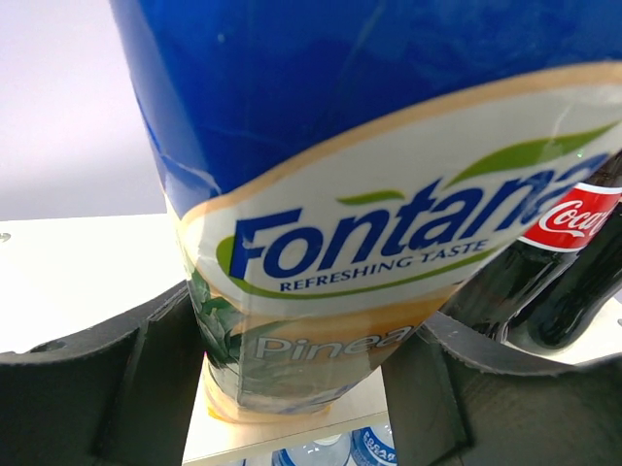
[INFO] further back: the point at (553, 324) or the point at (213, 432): point at (553, 324)
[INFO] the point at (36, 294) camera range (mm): 240
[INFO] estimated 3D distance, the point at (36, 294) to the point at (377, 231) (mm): 263
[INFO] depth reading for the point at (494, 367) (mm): 61
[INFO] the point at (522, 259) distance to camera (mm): 184
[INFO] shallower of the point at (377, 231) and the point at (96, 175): point at (377, 231)
